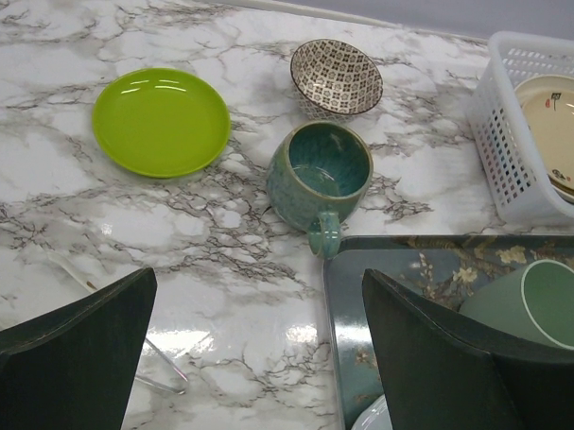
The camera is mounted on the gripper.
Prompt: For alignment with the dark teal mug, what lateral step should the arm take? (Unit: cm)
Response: right: 6.2

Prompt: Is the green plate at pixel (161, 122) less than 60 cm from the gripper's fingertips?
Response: Yes.

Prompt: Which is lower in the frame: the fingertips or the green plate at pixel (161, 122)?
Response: The fingertips.

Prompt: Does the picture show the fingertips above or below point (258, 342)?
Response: Above.

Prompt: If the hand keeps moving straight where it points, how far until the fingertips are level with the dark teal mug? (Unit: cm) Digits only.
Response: 25.4

